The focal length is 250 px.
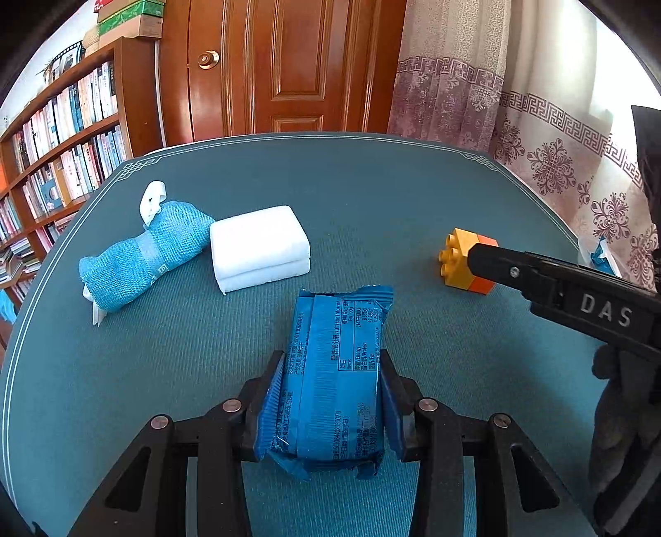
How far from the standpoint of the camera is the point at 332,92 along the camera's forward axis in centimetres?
68.4

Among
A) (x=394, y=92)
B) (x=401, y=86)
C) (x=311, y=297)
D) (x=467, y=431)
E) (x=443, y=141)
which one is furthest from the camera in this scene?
(x=394, y=92)

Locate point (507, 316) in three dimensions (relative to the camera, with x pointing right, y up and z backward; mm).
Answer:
(132, -20, -160)

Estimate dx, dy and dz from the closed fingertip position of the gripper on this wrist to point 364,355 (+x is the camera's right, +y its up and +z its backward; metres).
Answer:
(0.014, 0.007, 0.024)

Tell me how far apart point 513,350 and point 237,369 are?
0.176m

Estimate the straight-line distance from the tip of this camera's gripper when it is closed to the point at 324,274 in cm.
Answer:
6.1

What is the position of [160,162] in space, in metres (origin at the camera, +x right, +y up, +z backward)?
(-0.270, 0.199, -0.293)

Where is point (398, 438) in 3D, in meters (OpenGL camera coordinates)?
(0.021, -0.047, -0.069)

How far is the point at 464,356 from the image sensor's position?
0.452ft

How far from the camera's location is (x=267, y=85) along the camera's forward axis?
622 mm

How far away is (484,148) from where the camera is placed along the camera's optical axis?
1.452 feet

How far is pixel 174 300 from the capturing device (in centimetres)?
14.5

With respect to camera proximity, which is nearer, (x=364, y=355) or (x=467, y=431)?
(x=467, y=431)

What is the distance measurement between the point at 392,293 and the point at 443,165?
0.319 metres

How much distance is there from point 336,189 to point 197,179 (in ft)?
0.546

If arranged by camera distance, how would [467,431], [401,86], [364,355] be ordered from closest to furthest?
[467,431], [364,355], [401,86]

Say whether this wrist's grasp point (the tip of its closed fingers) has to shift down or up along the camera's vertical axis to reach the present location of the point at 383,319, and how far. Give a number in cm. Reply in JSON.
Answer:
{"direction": "up", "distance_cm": 2.1}

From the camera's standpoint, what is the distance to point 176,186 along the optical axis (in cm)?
24.1

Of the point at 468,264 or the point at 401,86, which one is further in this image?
the point at 401,86

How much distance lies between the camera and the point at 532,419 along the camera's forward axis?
10.8 centimetres

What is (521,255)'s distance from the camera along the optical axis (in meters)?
0.098

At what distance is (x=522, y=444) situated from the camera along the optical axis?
0.166 feet

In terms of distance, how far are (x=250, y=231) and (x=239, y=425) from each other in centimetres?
11.4

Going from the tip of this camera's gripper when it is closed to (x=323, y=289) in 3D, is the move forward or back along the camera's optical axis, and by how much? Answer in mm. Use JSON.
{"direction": "forward", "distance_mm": 31}

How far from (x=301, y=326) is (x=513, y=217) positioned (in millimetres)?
314

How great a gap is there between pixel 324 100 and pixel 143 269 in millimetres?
866

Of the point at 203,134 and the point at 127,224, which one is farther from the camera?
the point at 203,134
